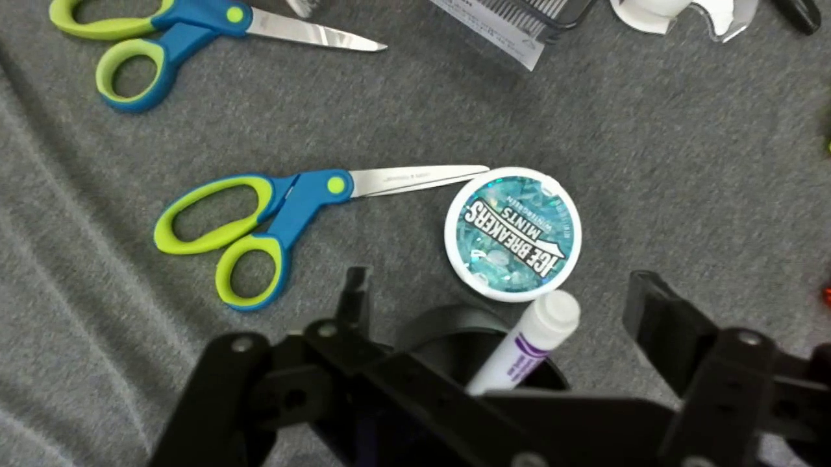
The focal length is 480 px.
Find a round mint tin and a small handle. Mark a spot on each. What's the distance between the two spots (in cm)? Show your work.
Round mint tin: pixel (511, 224), depth ≈ 27.3 cm
Small handle: pixel (235, 229), depth ≈ 28.6 cm
Gap across the image ≈ 16.3 cm
Depth gap = 28.6 - 27.3 = 1.3 cm
Distance = sqrt(gap across the image^2 + depth gap^2) = sqrt(16.3^2 + 1.3^2) = 16.4 cm
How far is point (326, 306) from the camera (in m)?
0.293
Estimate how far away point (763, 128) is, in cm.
28.9
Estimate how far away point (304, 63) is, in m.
0.297
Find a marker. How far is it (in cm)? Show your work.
Position in the image: (549, 320)
Edge pixels: (508, 333), (539, 363)
Span in pixels = sqrt((539 - 508)^2 + (363 - 333)^2) = 43 px
Real span ≈ 1.4 cm
Distance from the camera = focal length * real span / span in pixels = 480 * 1.4 / 43 = 15.6 cm
